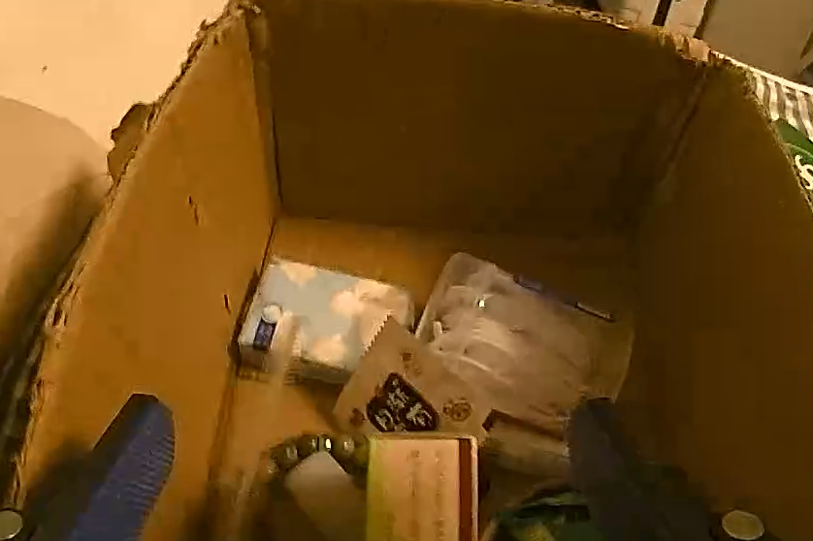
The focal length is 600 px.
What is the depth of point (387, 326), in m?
0.25
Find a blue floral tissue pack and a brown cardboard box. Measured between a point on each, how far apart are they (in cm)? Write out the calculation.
Blue floral tissue pack: at (341, 309), depth ~ 27.5 cm
Brown cardboard box: at (357, 130), depth ~ 28.2 cm
Offset across the image ~ 8.5 cm
Depth offset = 28.2 - 27.5 = 0.7 cm
Straight-line distance = sqrt(offset across the image**2 + depth offset**2) = sqrt(8.5**2 + 0.7**2) = 8.5 cm
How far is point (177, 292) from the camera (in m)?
0.20
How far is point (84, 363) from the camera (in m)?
0.14
